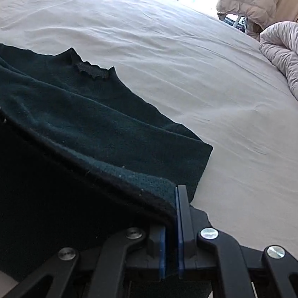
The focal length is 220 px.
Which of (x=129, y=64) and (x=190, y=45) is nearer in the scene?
(x=129, y=64)

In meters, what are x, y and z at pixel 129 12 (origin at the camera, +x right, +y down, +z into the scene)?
(-0.086, -0.520, 0.713)

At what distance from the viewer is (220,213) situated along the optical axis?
0.291m

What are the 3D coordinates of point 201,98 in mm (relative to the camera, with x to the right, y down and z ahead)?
(118, -113, 472)

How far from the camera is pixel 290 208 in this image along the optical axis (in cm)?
34.2

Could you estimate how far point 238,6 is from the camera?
60.45 inches

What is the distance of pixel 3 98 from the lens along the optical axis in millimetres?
263

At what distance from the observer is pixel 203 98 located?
477mm

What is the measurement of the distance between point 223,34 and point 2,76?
1048 mm

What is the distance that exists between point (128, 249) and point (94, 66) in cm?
39.0

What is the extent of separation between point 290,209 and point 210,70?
43.7 centimetres

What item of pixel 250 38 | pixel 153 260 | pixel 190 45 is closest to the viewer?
pixel 153 260

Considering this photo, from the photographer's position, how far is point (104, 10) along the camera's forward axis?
64.7 centimetres

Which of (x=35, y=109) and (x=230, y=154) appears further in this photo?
(x=230, y=154)

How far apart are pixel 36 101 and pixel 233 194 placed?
333 mm

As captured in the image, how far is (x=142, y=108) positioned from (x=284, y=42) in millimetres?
1088

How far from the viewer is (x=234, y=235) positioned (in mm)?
273

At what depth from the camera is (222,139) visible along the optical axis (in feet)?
1.319

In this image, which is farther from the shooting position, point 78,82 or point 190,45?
point 190,45

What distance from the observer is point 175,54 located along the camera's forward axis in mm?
582

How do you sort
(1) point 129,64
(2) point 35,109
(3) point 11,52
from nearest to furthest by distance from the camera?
1. (2) point 35,109
2. (3) point 11,52
3. (1) point 129,64

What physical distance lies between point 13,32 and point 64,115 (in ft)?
1.105

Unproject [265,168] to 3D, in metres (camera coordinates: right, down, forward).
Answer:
(0.234, 0.043, 0.394)
